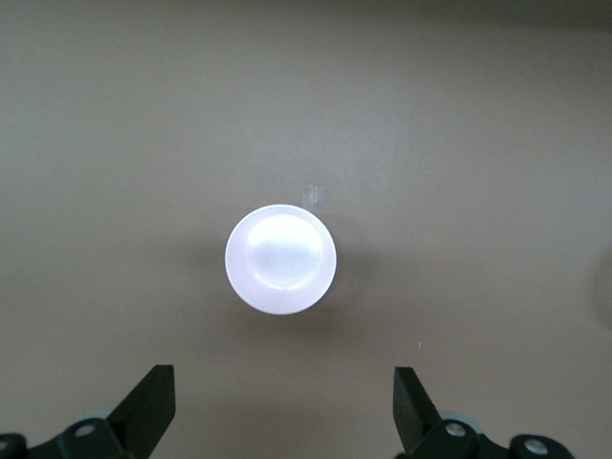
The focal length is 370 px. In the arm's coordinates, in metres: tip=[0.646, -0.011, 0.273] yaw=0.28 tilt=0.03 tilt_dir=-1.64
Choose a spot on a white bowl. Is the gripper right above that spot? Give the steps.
White bowl: at (281, 249)
Spot straight below the gripper: (303, 257)
Gap right in the picture: about -0.026 m
Gap up in the picture: about 0.011 m
Picture right, in the arm's axes = (cos(yaw), sin(yaw)) = (cos(0.28), sin(0.28)) = (0.961, 0.276)
Picture up, in the arm's axes = (-sin(yaw), cos(yaw)) = (-0.276, 0.961)
Move = gap right * picture right + gap up * picture up = -0.026 * (0.961, 0.276) + 0.011 * (-0.276, 0.961) = (-0.028, 0.003) m
Target = tip + move = (0.646, -0.011) + (-0.028, 0.003) = (0.618, -0.008) m
Distance to move = sqrt((-0.028)^2 + 0.003^2) = 0.028 m
Lined up (within 0.02 m)? 0.028 >= 0.02, so no
